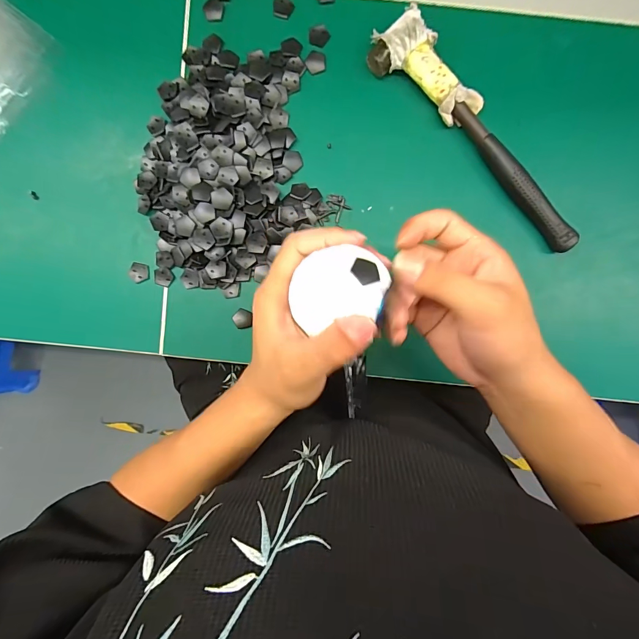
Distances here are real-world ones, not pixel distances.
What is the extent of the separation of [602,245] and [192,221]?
38.9 centimetres

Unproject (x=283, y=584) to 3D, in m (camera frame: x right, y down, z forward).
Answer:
(-0.017, 0.122, 0.163)

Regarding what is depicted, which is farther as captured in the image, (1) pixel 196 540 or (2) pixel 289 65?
(2) pixel 289 65

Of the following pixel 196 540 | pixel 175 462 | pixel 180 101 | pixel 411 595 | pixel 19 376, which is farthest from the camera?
pixel 19 376

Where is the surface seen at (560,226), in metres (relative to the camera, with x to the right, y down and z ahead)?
(0.218, -0.084, 0.322)

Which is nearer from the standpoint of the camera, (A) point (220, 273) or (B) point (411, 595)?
(B) point (411, 595)

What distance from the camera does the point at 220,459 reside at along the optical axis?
264 mm

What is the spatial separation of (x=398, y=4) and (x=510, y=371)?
0.338 meters

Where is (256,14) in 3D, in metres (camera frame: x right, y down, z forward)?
(-0.058, -0.278, 0.325)

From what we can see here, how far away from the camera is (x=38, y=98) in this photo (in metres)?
0.331

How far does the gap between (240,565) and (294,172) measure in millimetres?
306

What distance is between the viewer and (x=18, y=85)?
331 millimetres

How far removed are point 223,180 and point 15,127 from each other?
0.206 m

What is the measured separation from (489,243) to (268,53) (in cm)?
27.0

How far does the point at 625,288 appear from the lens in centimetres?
34.0

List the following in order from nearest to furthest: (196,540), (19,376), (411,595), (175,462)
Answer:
(411,595)
(196,540)
(175,462)
(19,376)

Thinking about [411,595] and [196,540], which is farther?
[196,540]

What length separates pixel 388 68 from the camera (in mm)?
317

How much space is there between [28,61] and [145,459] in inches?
14.94

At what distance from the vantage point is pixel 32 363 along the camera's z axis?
3.286 ft

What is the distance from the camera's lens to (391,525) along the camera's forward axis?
19.0 cm

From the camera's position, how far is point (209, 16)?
0.325 metres

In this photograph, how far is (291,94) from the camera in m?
0.331
